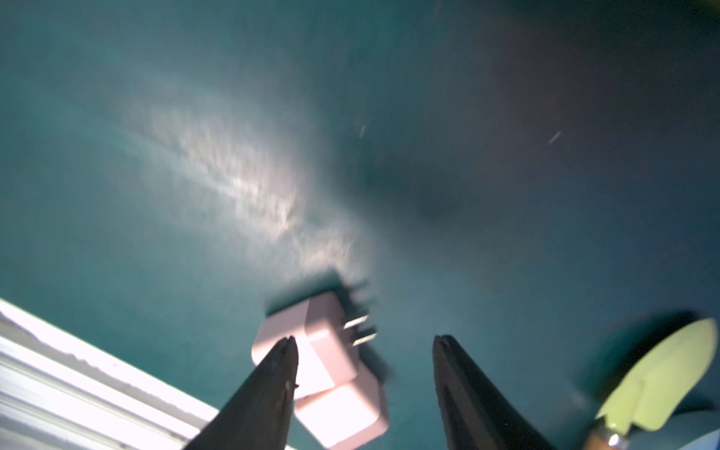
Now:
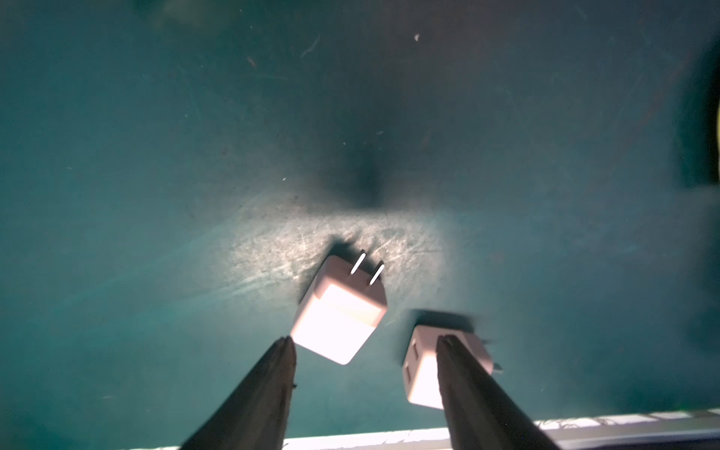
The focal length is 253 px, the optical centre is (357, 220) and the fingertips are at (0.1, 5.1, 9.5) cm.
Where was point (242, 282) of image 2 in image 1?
[227, 180]
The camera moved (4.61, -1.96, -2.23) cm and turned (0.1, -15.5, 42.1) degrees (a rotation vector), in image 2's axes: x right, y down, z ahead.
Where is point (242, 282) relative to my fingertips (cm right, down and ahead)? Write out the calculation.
In image 1: (227, 180)
Lens distortion: small
With the camera's turn undone = (227, 180) rotated by (-0.1, 15.5, -42.1) degrees = (306, 250)
Disparity in x = 306 − 242 = 64 px
Pixels from centre = 306 − 357 = -51 px
Depth = (focal length × move right − pixels from centre × move ahead) ÷ disparity = (253 × 4.61 − (-51) × (-2.23)) ÷ 64 = (1166.33 − 113.73) ÷ 64 = 1052.6 ÷ 64 = 16.4 cm
Right of the camera ≈ -7.5 cm
Down from the camera ≈ 3.8 cm
Offset = (right, down, depth) − fingertips = (-7.5, 3.8, 16.4) − (0.1, 5.1, 9.5) = (-7.6, -1.3, 6.9) cm
If I closed now, would that point be between the fingertips? no
